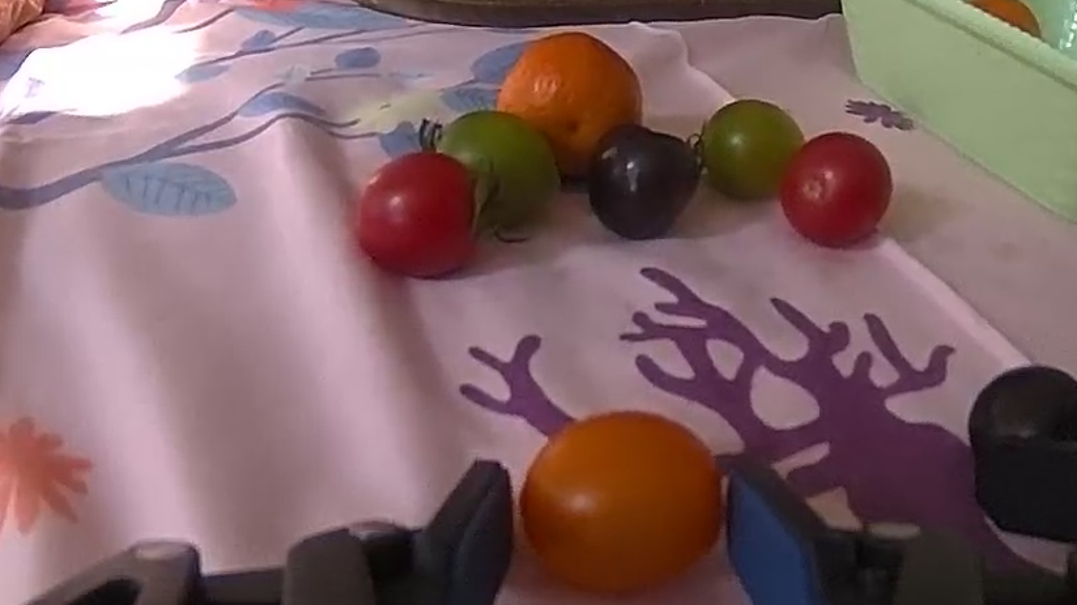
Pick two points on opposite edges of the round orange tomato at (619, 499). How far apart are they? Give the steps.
Real span ≈ 2.8 cm
Endpoints: (617, 413), (623, 592)
Apparent span = √((623 − 617)² + (592 − 413)²) = 179 px
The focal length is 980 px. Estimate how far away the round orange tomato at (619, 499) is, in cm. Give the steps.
Distance = focal length × real span / apparent span = 980 × 2.8 / 179 = 15.3 cm
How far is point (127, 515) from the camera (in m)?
0.15
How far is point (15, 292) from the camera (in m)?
0.19
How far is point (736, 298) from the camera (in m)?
0.23
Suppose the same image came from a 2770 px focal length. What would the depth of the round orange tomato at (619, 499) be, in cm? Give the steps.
Distance = focal length × real span / apparent span = 2770 × 2.8 / 179 = 43.3 cm
